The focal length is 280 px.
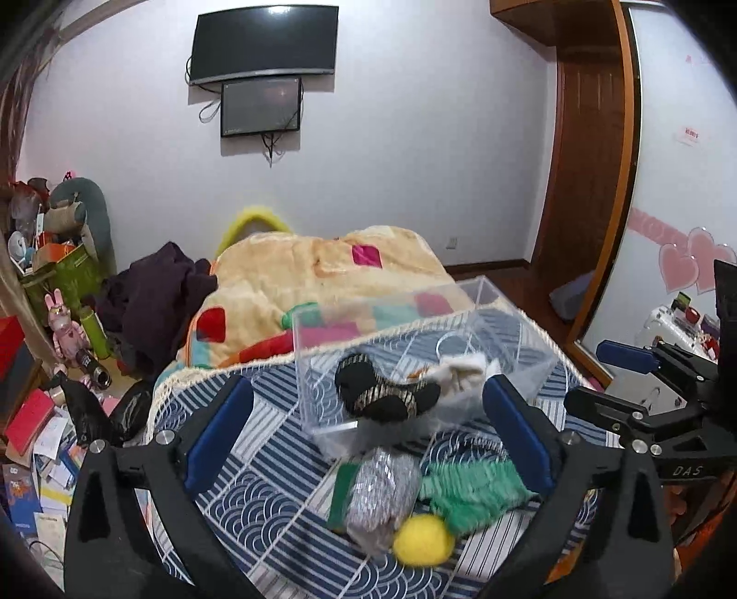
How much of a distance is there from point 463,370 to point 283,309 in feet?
1.63

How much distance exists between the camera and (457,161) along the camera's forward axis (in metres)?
1.60

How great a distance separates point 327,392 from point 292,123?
1.30m

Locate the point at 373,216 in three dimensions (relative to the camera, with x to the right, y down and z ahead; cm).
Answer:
(2.6, -48.1, 162.7)

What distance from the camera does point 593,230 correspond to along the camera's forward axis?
1.49 m

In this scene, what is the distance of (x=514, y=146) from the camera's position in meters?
1.66

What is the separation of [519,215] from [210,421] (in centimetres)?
242.1

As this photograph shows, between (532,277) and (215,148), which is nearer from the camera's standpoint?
(215,148)

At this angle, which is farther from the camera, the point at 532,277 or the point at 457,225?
the point at 532,277

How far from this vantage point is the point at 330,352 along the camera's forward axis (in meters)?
0.36

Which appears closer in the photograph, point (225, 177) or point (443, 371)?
point (443, 371)

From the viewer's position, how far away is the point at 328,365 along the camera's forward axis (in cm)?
34.4

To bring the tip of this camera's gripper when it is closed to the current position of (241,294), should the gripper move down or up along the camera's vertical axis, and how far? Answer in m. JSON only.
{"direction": "up", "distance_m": 0.044}

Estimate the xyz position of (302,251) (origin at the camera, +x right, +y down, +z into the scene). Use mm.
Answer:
(-185, -129, 773)

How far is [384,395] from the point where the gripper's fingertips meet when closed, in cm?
7.0

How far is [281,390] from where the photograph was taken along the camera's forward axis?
31.0 cm

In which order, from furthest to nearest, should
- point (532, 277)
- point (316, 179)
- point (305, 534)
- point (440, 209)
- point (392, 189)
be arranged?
point (532, 277) → point (440, 209) → point (392, 189) → point (316, 179) → point (305, 534)

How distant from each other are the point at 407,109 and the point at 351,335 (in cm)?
149.8

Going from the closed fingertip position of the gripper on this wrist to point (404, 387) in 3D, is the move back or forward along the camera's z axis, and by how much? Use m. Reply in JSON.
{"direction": "forward", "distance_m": 0.077}

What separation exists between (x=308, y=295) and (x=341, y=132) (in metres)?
1.08

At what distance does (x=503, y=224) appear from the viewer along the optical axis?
6.540 feet

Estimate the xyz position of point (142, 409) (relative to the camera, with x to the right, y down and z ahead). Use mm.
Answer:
(-491, 242, 431)

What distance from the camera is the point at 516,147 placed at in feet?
5.48

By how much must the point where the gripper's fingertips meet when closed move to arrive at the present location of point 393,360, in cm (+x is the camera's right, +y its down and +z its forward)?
(3.1, 4.4, 21.8)

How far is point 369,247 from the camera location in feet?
2.71

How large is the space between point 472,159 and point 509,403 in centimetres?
191.9

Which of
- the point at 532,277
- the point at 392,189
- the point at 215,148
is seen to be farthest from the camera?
the point at 532,277
